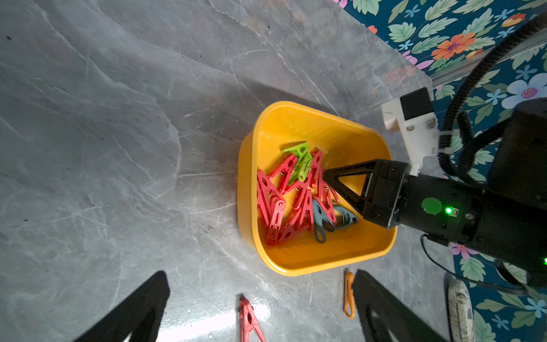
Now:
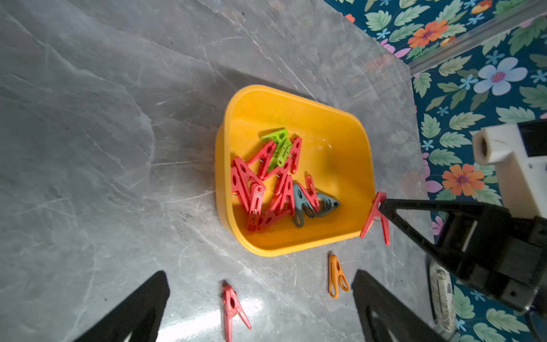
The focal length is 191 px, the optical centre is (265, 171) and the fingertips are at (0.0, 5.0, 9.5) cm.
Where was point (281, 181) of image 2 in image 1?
[301, 195]
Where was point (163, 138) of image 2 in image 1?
[189, 150]
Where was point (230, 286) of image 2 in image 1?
[247, 301]
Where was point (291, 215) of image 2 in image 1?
[309, 230]
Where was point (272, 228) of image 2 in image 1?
[290, 244]
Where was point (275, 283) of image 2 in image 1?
[291, 299]
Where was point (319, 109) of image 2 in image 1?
[343, 125]
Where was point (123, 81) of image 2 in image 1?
[155, 93]
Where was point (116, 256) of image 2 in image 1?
[141, 266]
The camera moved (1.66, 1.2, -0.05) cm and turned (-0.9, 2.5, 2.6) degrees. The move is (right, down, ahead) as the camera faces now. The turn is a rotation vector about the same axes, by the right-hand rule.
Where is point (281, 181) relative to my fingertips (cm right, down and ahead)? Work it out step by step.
Same point in image 1: (301, 195)
Lens distortion: small
Corrected for the turn = (301, 195) rotated by (0.9, -2.5, -2.6) degrees = (293, 190)
Disparity in x = 293 - 281 = 12 px
Pixels from centre = 293 - 265 = 28 px
Depth = (focal length · move right - pixels from centre · move ahead) / disparity = (191 · 1.66 - 28 · (-0.05)) / 12 = (317.06 - (-1.4)) / 12 = 318.46 / 12 = 26.5 cm
Right of the camera ≈ 2.3 cm
Down from the camera ≈ 1.2 cm
From the fingertips = (right, down, depth) - fingertips = (2.3, 1.2, 26.5) - (0.0, 5.0, 9.5) = (2.3, -3.8, 17.0) cm
Between the fingers? no
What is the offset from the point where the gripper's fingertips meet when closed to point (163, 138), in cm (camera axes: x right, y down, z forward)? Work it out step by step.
Same point in image 1: (189, 150)
Lens distortion: small
Corrected for the turn = (189, 150) rotated by (0.9, -2.5, -2.6) degrees = (178, 150)
Disparity in x = 178 - 163 = 15 px
Pixels from centre = 178 - 265 = -87 px
Depth = (focal length · move right - pixels from centre · move ahead) / disparity = (191 · 1.66 - (-87) · (-0.05)) / 15 = (317.06 - 4.35) / 15 = 312.71 / 15 = 20.8 cm
Right of the camera ≈ -11.0 cm
Down from the camera ≈ -3.4 cm
From the fingertips = (right, down, depth) - fingertips = (-11.0, -3.4, 20.8) - (0.0, 5.0, 9.5) = (-11.0, -8.4, 11.3) cm
Between the fingers? no
